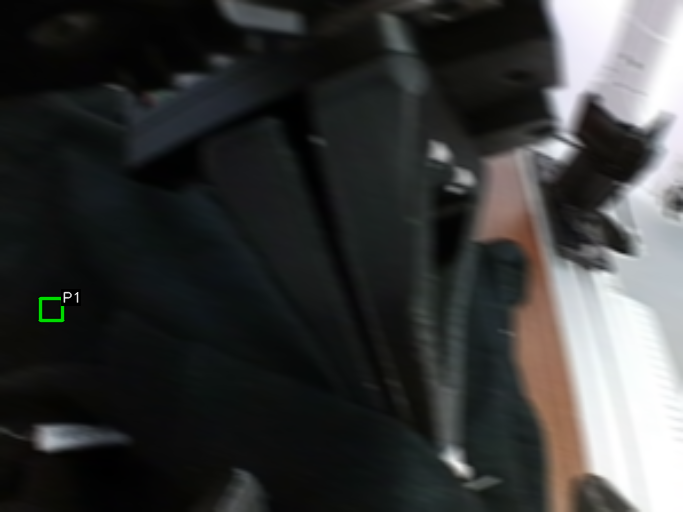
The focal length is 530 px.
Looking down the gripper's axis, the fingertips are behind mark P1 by 11.1 centimetres.
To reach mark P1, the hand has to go left.
